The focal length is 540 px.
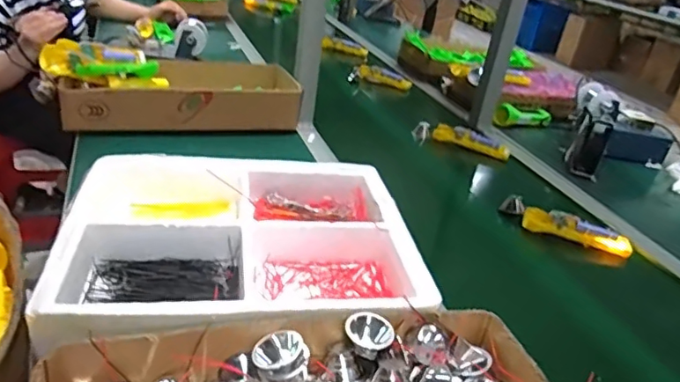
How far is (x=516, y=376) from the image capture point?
1.675 feet

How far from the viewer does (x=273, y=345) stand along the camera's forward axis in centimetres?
46.9

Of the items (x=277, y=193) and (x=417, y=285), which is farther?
(x=277, y=193)

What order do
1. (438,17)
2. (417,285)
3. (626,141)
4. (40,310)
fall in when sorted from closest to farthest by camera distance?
(40,310) < (417,285) < (626,141) < (438,17)

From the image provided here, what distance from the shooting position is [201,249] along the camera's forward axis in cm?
62.7

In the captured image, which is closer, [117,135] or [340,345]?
[340,345]

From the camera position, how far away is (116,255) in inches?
23.71

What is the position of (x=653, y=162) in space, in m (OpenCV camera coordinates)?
(0.693, -0.063, 1.194)

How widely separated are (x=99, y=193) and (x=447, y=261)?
111.2cm

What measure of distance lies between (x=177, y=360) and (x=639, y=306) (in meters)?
1.249

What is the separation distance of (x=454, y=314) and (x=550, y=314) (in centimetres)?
109.4

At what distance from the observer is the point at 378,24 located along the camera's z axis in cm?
227.5

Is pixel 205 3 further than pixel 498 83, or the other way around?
pixel 205 3

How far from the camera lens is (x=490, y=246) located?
59.73 inches

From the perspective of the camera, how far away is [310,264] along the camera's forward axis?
2.146 feet

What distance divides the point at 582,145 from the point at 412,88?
53.3 cm

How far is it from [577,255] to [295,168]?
478mm

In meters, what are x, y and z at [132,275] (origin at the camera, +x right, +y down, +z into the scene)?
(-0.221, 0.090, 0.576)

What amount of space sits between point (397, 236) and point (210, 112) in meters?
0.501

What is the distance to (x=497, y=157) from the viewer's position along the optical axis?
1111 mm

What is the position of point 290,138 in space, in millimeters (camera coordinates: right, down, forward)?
(-95, -100, 1033)

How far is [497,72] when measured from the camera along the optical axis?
3.804 feet

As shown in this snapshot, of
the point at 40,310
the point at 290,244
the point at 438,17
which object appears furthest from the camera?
the point at 438,17
